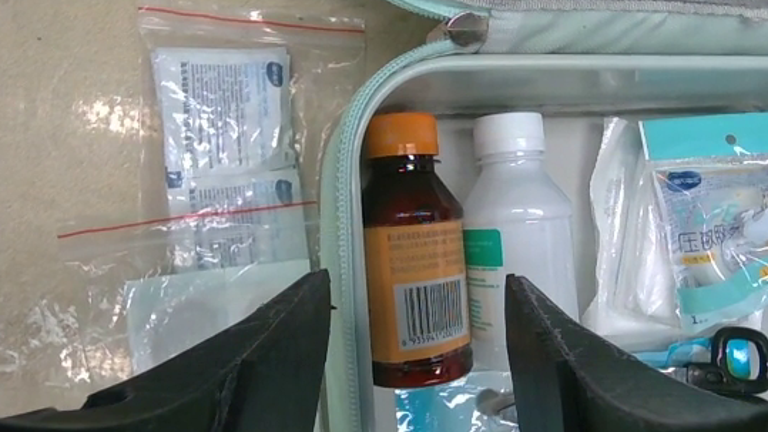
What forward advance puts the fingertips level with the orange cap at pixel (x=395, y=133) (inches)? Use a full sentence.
Along where the gripper points, the separation between its tips and the orange cap at pixel (x=395, y=133) is 2.8 in.
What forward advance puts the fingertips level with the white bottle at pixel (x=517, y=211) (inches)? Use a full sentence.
Along where the gripper points, the separation between its tips and the white bottle at pixel (x=517, y=211) is 2.1 in.
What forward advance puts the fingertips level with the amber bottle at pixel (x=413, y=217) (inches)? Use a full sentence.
Along where the gripper points, the separation between its tips and the amber bottle at pixel (x=413, y=217) is 1.8 in.
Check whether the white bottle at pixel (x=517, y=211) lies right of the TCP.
yes
